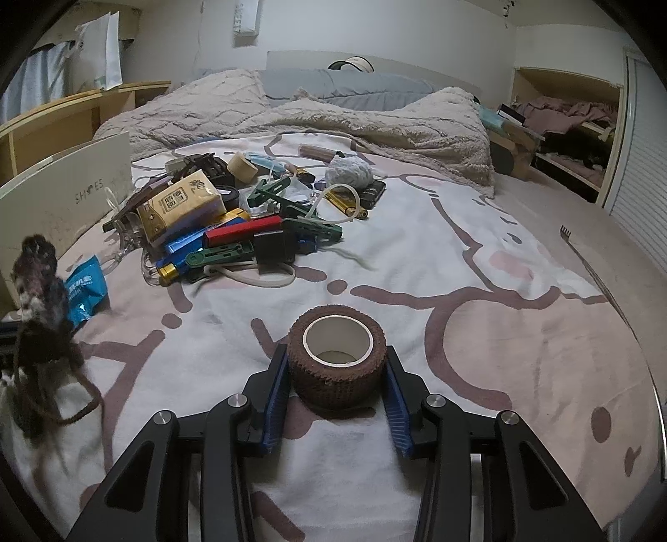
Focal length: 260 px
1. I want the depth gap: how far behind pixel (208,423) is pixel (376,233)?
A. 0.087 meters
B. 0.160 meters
B.
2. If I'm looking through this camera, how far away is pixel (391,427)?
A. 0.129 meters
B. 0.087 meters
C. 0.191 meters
B.
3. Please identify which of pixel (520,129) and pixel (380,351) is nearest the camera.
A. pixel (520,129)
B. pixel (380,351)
B.
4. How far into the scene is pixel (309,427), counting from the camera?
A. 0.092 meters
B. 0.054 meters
A.
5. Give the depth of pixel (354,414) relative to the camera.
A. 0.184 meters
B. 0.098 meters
B.
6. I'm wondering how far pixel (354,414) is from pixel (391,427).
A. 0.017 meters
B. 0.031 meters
A.
